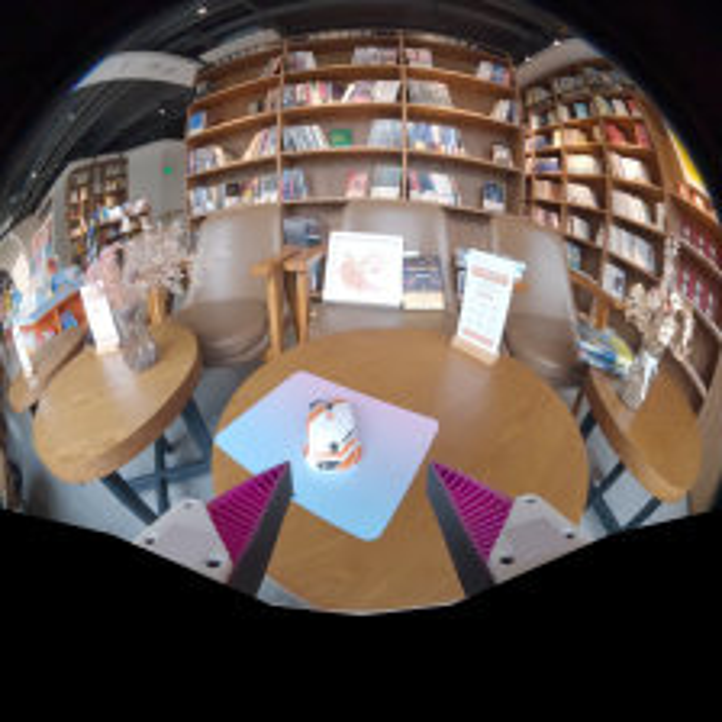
<question>depth from camera for the spot at (423,236)
1. 191.4 cm
2. 350.7 cm
3. 104.5 cm</question>
<answer>3</answer>
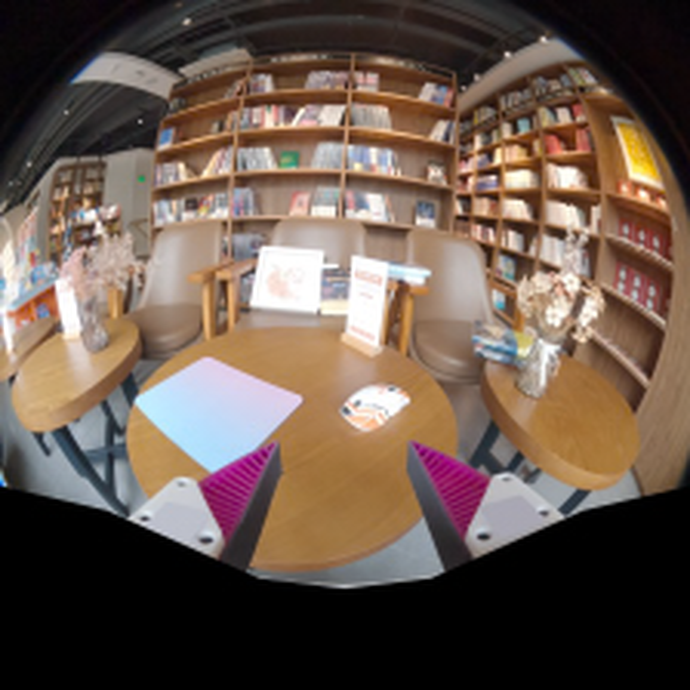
<question>depth from camera for the spot at (519,346)
1. 105.2 cm
2. 62.9 cm</question>
<answer>2</answer>
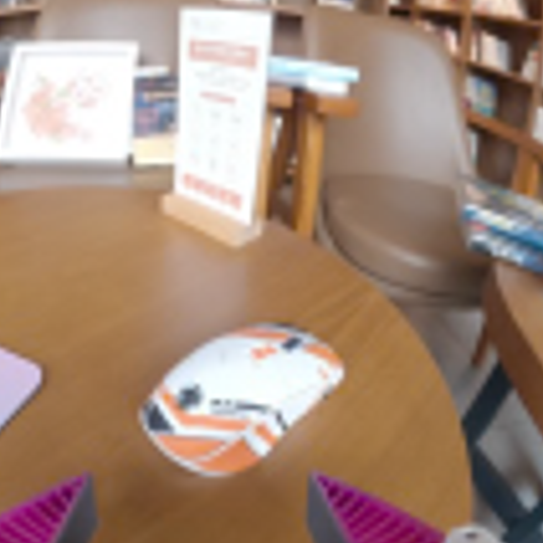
<question>depth from camera for the spot at (12,110)
1. 124.6 cm
2. 78.9 cm</question>
<answer>2</answer>
